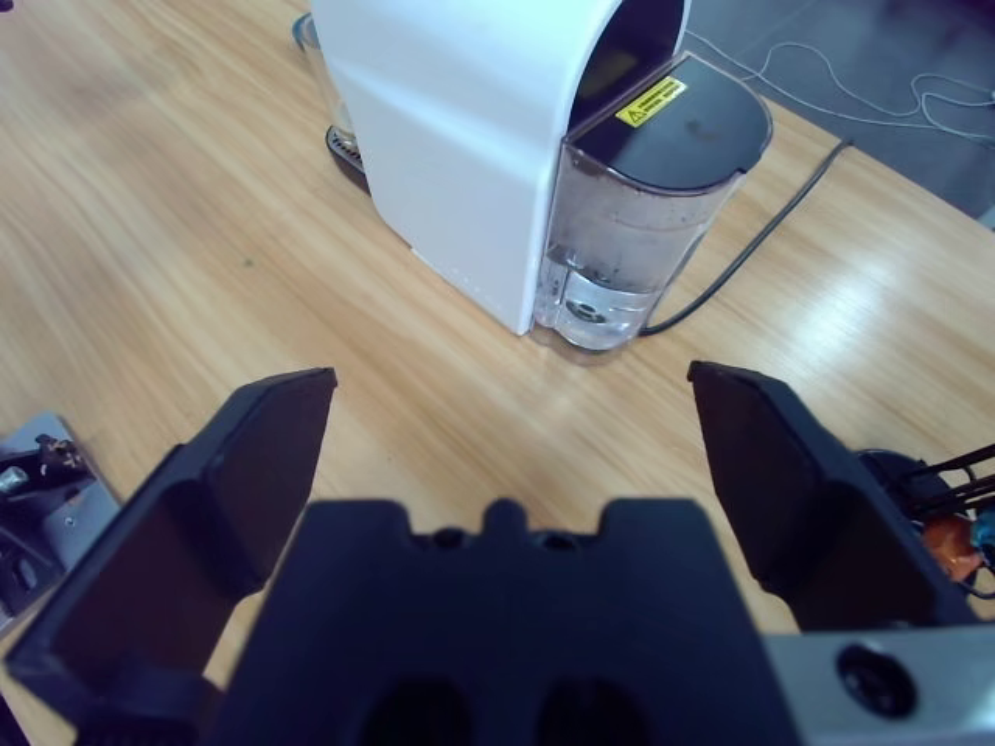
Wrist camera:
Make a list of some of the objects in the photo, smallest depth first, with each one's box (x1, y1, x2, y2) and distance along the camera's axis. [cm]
1. white coffee machine: [312, 0, 771, 351], 21.8 cm
2. metal bracket: [0, 413, 118, 636], 27.7 cm

